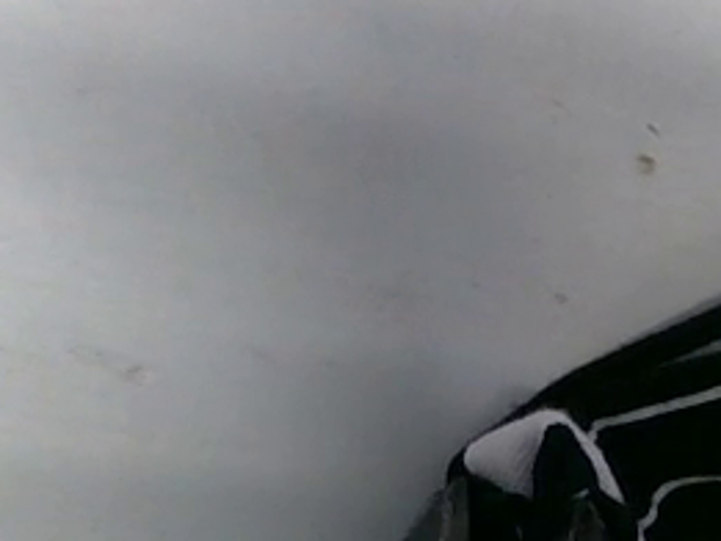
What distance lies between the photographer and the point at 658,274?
160mm

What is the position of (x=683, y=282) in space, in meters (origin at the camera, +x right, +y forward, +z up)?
(0.049, 0.161, -0.002)

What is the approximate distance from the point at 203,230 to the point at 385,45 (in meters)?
0.033

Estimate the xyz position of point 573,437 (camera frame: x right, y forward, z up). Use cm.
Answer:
(3.1, 15.3, -2.4)

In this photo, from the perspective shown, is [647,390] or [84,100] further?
[647,390]

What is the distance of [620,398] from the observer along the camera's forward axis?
15.8 centimetres

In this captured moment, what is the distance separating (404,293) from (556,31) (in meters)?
0.041

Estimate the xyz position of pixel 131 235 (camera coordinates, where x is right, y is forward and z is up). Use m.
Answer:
(-0.027, 0.142, 0.004)

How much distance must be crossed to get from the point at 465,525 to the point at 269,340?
1.49 inches

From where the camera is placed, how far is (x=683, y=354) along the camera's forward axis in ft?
0.527

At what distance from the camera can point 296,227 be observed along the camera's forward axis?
5.76 inches

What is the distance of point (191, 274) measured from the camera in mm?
144

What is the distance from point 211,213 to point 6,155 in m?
0.024

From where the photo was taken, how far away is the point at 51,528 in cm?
14.8

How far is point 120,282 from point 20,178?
0.054ft

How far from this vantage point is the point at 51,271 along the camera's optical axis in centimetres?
14.1

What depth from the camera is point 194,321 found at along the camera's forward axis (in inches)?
5.75

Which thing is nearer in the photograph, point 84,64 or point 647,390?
point 84,64

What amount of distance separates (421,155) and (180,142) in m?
0.030

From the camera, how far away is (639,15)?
0.150 m
